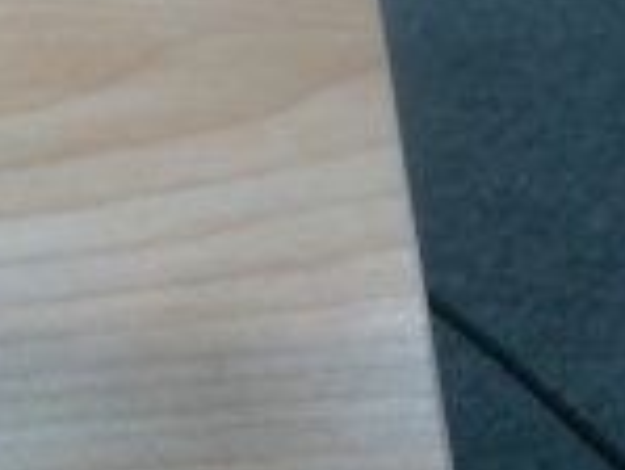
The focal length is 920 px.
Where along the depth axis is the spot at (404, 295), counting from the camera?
The spot at (404, 295) sits about 0.143 m away.

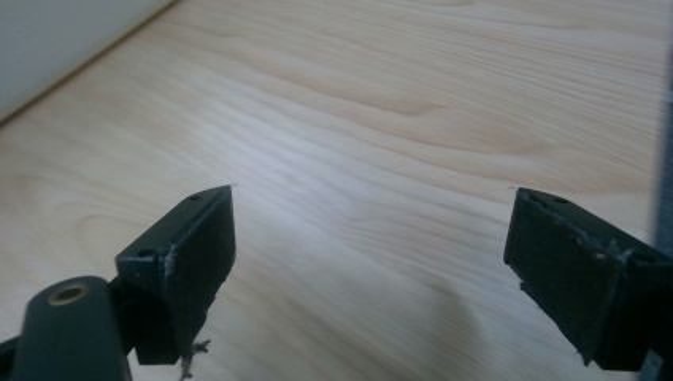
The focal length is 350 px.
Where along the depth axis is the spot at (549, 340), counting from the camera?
The spot at (549, 340) sits about 0.112 m away.

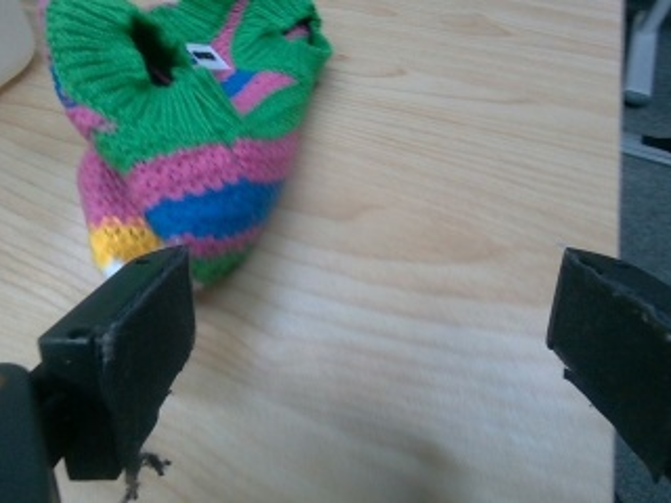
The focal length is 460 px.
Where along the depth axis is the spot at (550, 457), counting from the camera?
The spot at (550, 457) sits about 0.130 m away.

